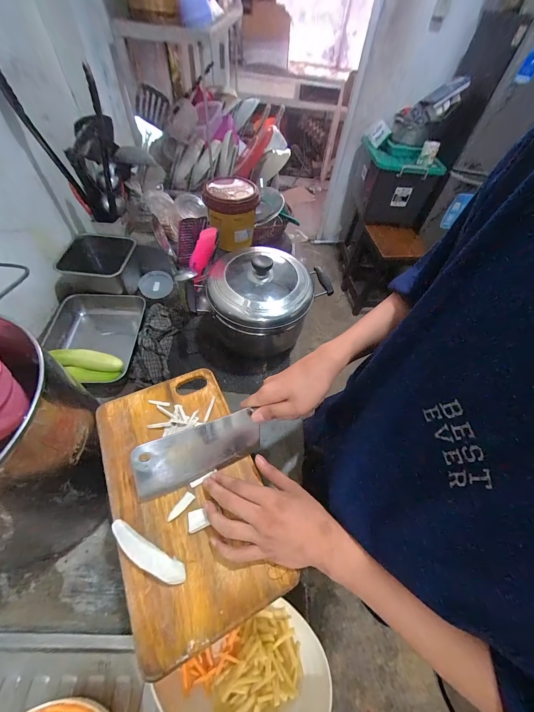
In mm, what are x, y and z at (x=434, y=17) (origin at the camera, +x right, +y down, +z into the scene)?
(909, -1837, 1466)

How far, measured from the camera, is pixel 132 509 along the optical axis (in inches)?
13.21

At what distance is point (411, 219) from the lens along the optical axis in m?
1.607

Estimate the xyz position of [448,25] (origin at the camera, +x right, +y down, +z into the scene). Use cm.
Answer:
(100.6, -183.5, 150.1)

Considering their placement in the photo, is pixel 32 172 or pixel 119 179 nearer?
pixel 32 172

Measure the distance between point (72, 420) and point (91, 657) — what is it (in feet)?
1.098

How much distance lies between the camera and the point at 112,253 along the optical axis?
2.447 ft

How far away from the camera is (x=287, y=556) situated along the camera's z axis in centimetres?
29.9

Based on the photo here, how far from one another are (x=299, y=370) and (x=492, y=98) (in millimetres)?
1731

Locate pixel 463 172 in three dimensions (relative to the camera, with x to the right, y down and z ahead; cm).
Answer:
(105.7, -98.7, 145.5)

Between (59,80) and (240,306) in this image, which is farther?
(59,80)

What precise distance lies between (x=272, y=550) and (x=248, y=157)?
1182 mm

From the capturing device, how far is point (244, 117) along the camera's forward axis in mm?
1371

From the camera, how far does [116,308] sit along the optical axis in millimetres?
697

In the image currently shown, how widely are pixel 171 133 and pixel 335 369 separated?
43.01 inches

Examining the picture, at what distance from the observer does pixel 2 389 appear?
0.360 metres

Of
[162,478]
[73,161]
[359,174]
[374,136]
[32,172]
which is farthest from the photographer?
[359,174]

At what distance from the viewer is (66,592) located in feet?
1.329

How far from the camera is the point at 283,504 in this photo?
30.7cm

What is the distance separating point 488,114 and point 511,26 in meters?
0.355

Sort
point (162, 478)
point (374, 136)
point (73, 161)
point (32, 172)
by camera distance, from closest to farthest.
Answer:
1. point (162, 478)
2. point (32, 172)
3. point (73, 161)
4. point (374, 136)

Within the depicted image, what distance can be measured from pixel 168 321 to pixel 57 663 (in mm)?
588

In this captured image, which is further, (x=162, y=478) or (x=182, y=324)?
(x=182, y=324)
